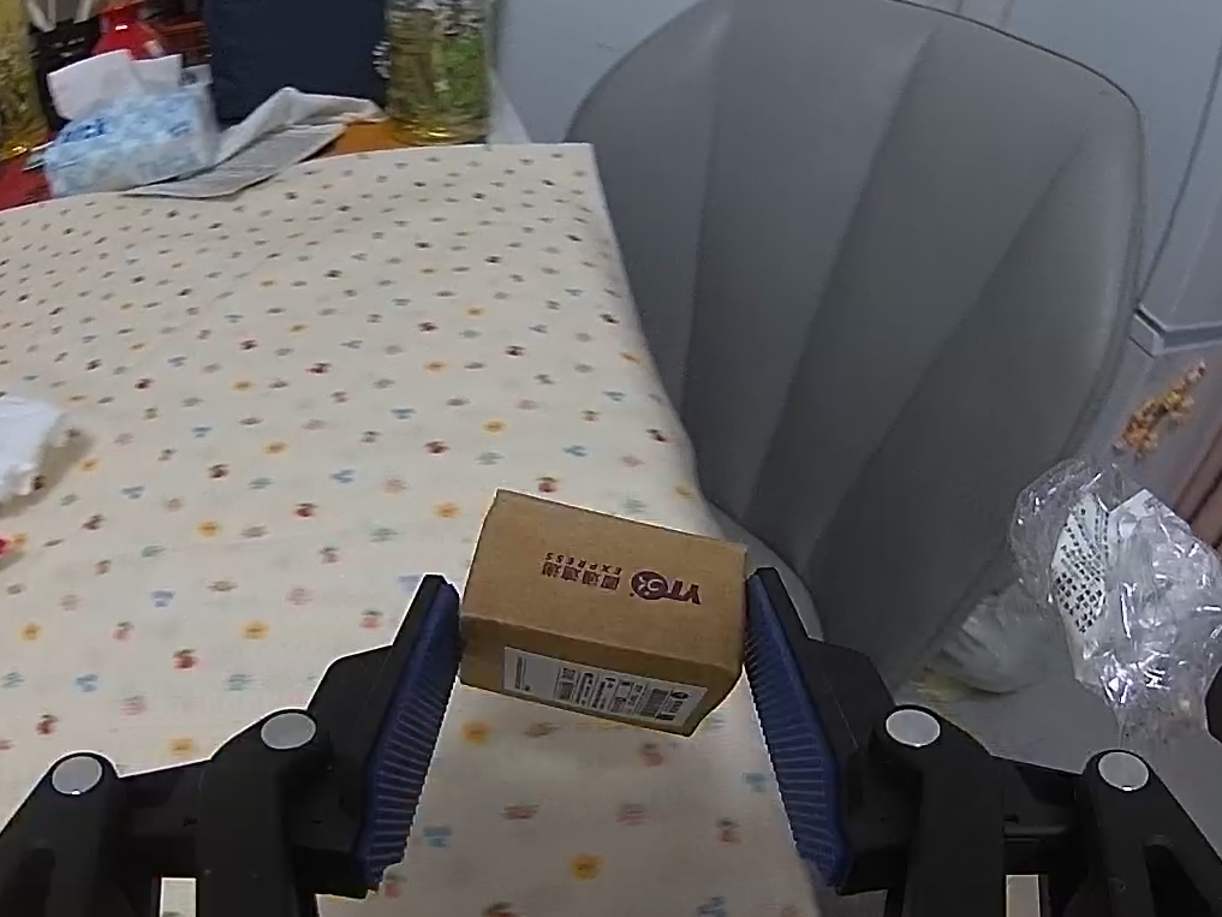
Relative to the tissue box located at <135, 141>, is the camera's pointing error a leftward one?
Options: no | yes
no
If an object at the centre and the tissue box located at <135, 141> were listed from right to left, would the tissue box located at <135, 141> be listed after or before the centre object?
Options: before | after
after
